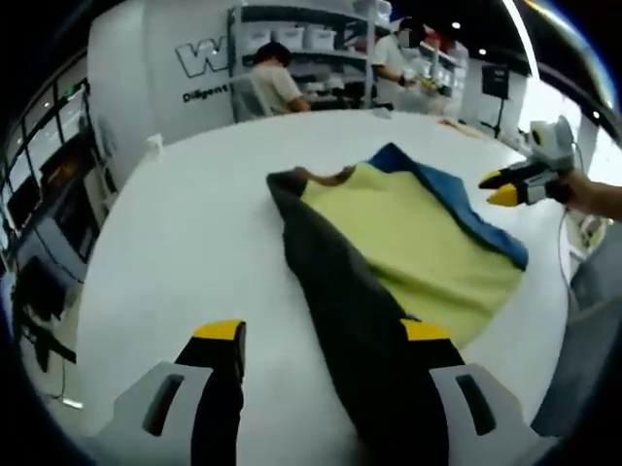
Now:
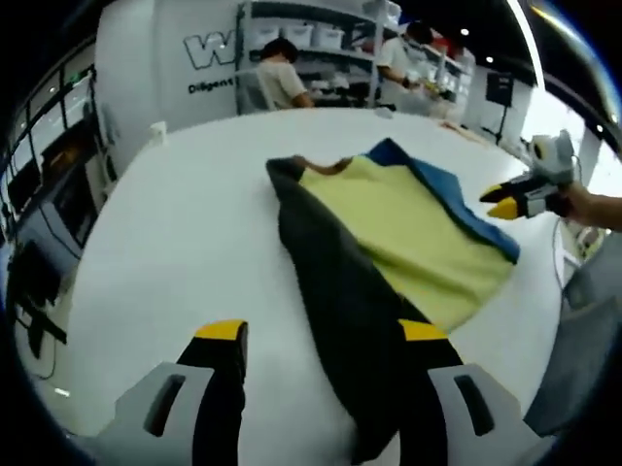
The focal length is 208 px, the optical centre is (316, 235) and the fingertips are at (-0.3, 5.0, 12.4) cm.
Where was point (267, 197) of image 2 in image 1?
[270, 215]
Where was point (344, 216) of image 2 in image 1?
[350, 233]
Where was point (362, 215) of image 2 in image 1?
[368, 230]
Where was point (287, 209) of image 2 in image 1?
[291, 228]
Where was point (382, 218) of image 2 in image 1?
[389, 232]
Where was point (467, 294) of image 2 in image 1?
[475, 307]
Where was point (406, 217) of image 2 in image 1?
[414, 229]
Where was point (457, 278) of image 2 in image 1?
[465, 292]
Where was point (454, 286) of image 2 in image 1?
[462, 300]
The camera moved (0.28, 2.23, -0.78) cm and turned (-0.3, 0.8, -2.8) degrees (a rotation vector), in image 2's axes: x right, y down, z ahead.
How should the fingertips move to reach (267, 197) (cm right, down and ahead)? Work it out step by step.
In image 1: (270, 215)
Lens distortion: too large to triangulate
Depth ≈ 30.9 cm
Right of the camera ≈ -7.5 cm
Down from the camera ≈ -5.8 cm
Offset = (right, down, depth) - fingertips = (-7.5, -5.8, 30.9) - (-0.3, 5.0, 12.4) = (-7.2, -10.8, 18.5) cm
If I closed now, would that point be between the fingertips? no
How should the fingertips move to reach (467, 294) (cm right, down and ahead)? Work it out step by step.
In image 1: (475, 307)
Lens distortion: too large to triangulate
Depth ≈ 18.5 cm
Right of the camera ≈ 17.5 cm
Down from the camera ≈ 6.9 cm
Offset = (right, down, depth) - fingertips = (17.5, 6.9, 18.5) - (-0.3, 5.0, 12.4) = (17.8, 1.9, 6.1) cm
If I closed now, would that point be between the fingertips? no
